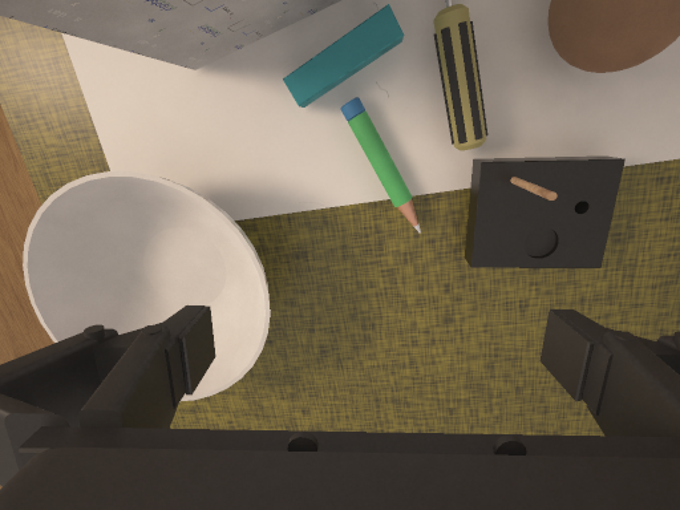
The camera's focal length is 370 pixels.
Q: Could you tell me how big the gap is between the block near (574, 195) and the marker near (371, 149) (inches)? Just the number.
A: 1.3
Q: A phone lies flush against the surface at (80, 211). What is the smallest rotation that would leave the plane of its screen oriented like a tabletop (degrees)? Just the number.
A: 63
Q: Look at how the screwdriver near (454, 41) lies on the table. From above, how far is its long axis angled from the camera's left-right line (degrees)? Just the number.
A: 75
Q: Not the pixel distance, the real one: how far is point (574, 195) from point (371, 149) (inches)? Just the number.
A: 5.1
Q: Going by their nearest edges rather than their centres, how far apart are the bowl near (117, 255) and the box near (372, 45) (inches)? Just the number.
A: 3.1
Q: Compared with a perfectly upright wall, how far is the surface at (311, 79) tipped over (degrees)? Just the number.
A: 90
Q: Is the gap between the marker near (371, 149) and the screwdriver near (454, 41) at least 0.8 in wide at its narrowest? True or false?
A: true
